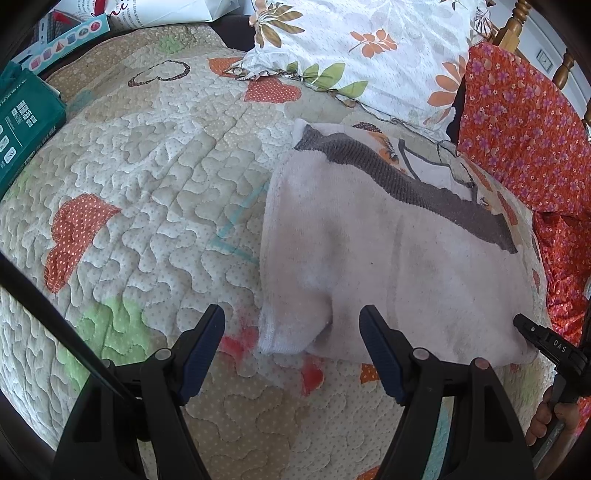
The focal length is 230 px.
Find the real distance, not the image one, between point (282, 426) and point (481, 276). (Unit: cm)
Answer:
Roughly 25.2 centimetres.
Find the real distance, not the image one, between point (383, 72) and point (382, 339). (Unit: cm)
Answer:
Roughly 38.3 centimetres.
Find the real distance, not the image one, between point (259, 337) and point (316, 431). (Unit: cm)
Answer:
Roughly 7.6 centimetres.
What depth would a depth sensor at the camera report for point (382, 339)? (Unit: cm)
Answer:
Roughly 8.4 centimetres.
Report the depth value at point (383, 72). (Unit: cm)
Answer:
Roughly 26.3 centimetres.
